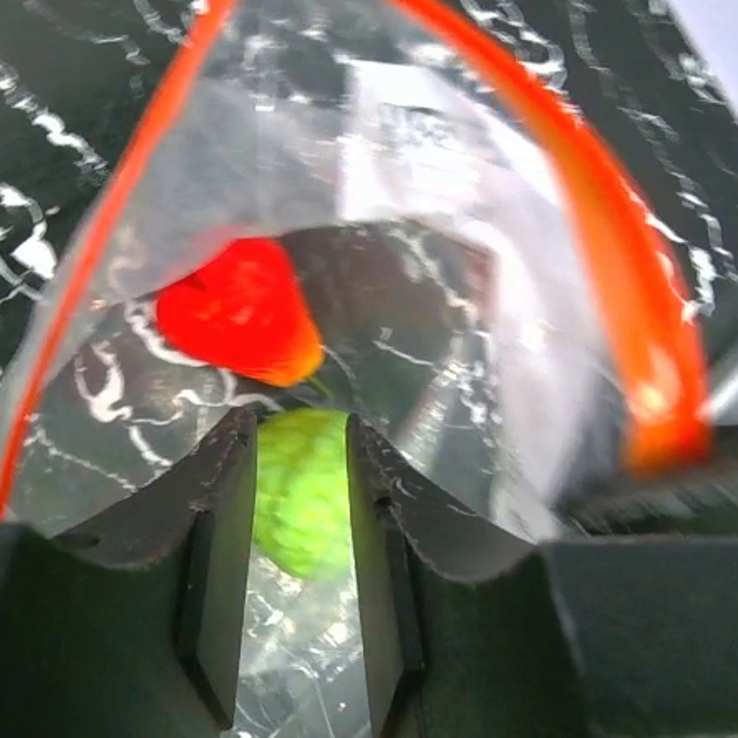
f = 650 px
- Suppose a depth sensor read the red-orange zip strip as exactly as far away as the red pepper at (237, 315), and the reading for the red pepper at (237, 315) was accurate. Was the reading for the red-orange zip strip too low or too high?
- too high
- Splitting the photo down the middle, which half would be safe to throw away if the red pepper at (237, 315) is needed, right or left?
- right
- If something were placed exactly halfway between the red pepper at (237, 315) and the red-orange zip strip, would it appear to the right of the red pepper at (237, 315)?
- yes
